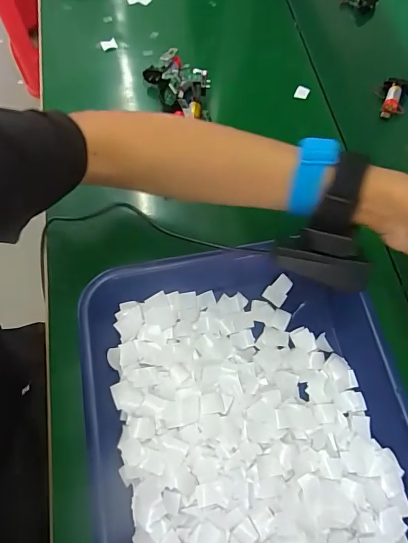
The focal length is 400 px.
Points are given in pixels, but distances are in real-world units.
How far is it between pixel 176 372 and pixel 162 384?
0.015m

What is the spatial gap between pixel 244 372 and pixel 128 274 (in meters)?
0.134

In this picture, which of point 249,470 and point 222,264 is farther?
point 222,264

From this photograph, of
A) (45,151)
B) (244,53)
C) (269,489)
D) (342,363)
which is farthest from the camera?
(244,53)

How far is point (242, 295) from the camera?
0.377m

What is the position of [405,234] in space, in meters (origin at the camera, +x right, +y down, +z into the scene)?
(0.143, -0.026, 0.277)

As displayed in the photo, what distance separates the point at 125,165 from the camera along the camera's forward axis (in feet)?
0.988

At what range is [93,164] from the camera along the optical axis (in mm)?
303

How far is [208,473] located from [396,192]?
251mm

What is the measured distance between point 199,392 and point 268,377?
0.061 meters

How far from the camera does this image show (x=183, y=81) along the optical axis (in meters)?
0.447

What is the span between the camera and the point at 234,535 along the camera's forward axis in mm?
296

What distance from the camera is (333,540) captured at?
0.295 metres

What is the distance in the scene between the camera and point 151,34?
51.7 cm

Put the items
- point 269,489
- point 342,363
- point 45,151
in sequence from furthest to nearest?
point 342,363 > point 269,489 > point 45,151

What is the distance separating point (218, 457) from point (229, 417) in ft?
0.102

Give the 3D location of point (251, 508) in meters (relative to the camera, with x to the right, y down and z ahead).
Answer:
(0.036, 0.179, 0.302)

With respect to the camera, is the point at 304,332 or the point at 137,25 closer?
the point at 304,332

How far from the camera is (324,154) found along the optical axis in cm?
26.9

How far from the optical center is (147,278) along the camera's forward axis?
36.3cm

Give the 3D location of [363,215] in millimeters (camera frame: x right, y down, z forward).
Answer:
(113, -40, 277)

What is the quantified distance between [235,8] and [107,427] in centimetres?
55.6

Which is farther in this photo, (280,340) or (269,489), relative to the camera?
(280,340)
